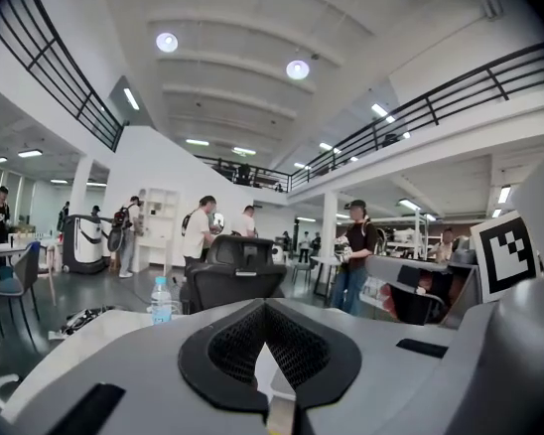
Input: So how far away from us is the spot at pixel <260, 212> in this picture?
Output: In camera coordinates, the spot at pixel <260, 212> has a depth of 522 cm.
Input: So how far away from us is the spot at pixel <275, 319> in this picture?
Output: In camera coordinates, the spot at pixel <275, 319> has a depth of 8 cm.
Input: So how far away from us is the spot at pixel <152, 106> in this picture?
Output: In camera coordinates, the spot at pixel <152, 106> has a depth of 316 cm.
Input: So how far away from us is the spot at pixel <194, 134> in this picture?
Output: In camera coordinates, the spot at pixel <194, 134> has a depth of 540 cm.
